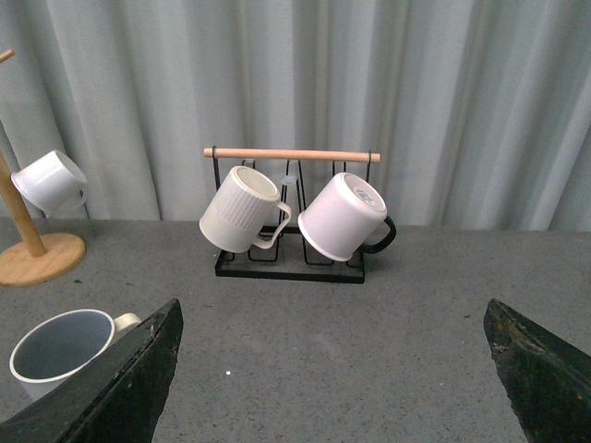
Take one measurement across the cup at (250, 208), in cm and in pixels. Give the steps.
Actual span ~ 11.4 cm
Edges: (223, 249), (269, 180)
Span in the image = sqrt((269 - 223)**2 + (249 - 180)**2) = 83 px
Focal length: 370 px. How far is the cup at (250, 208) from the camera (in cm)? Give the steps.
Depth = focal length * actual span / span in the image = 370 * 11.4 / 83 = 50.8 cm
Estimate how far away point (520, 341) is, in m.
0.08
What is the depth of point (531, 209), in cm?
67.2
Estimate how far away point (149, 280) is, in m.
0.55
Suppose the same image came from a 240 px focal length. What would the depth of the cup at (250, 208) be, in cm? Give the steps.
Depth = focal length * actual span / span in the image = 240 * 11.4 / 83 = 33.0 cm
